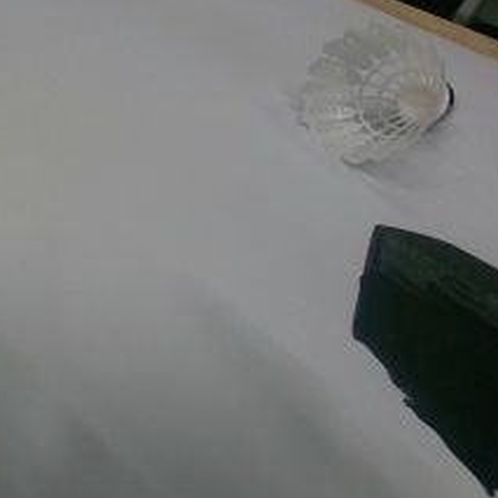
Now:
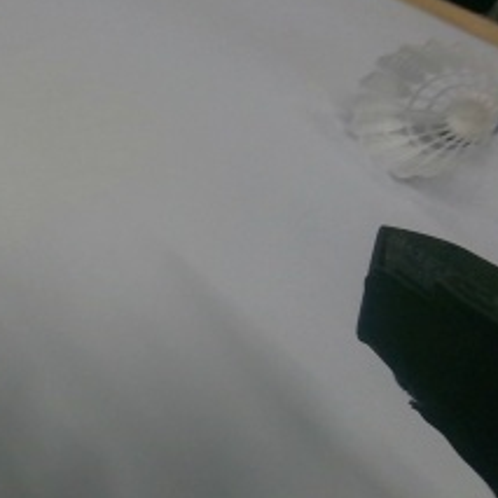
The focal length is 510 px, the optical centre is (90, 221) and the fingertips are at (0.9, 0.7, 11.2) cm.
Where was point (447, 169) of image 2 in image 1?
[399, 153]
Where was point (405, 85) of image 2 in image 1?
[354, 71]
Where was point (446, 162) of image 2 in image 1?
[398, 147]
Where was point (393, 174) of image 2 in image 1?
[346, 159]
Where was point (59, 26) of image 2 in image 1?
[10, 27]
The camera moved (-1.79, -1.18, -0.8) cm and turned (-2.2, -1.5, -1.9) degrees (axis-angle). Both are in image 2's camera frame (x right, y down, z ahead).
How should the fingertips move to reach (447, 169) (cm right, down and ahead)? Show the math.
Match in image 1: (399, 153)
Lens distortion: small
Corrected for the turn = (399, 153) rotated by (2.2, 1.5, 1.9) degrees = (422, 142)
Parallax in y = 142 - 169 = -27 px
Pixels from centre = 142 - 221 = -79 px
Depth = (focal length * move down - pixels from centre * move ahead) / parallax = (510 * (-1.18) - (-79) * (-0.8)) / (-27) = (-601.8 - 63.2) / (-27) = -665 / (-27) = 24.6 cm
Right of the camera: about 17.4 cm
Down from the camera: about -2.5 cm
From the fingertips = (right, down, depth) - fingertips = (17.4, -2.5, 24.6) - (0.9, 0.7, 11.2) = (16.5, -3.2, 13.4) cm
Between the fingers? no
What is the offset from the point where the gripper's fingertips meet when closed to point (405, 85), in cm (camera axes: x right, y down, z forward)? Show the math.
Match in image 1: (354, 71)
Lens distortion: small
Corrected for the turn = (354, 71) rotated by (2.2, 1.5, 1.9) degrees = (380, 56)
Parallax in y = 56 - 85 = -29 px
Pixels from centre = 56 - 221 = -165 px
Depth = (focal length * move down - pixels from centre * move ahead) / parallax = (510 * (-1.18) - (-165) * (-0.8)) / (-29) = (-601.8 - 132) / (-29) = -733.8 / (-29) = 25.3 cm
Right of the camera: about 15.8 cm
Down from the camera: about -6.8 cm
From the fingertips = (right, down, depth) - fingertips = (15.8, -6.8, 25.3) - (0.9, 0.7, 11.2) = (14.9, -7.5, 14.1) cm
Between the fingers? no
